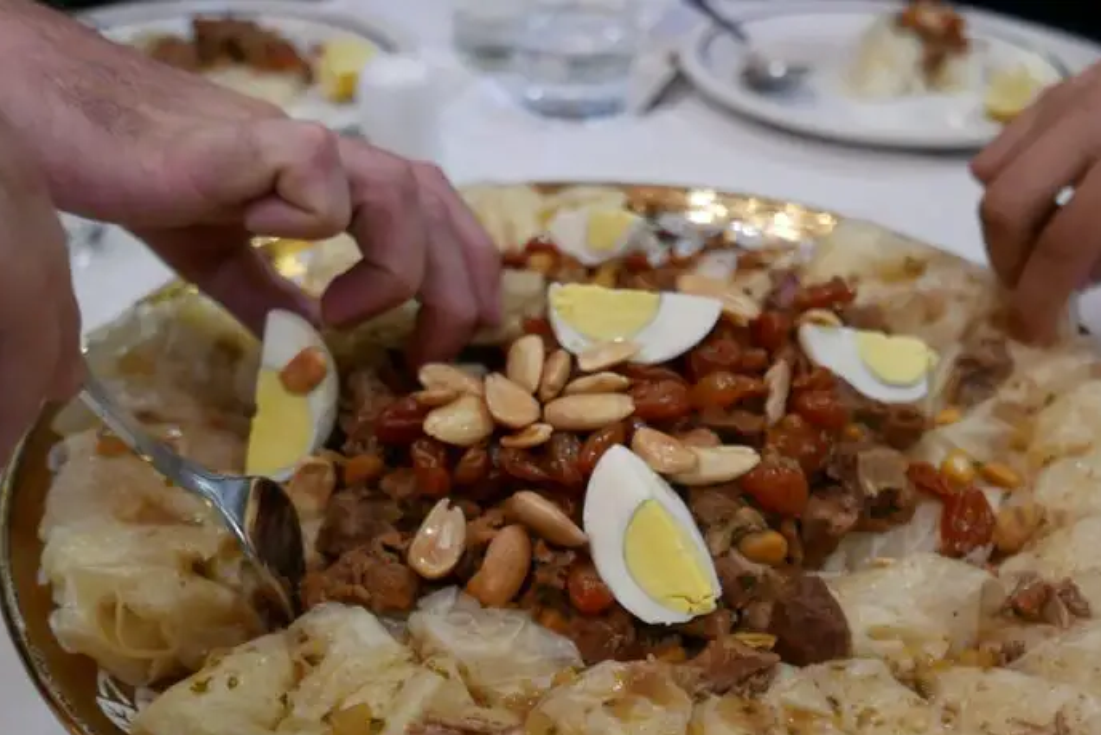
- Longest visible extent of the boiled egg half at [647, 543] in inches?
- 2.3 inches.
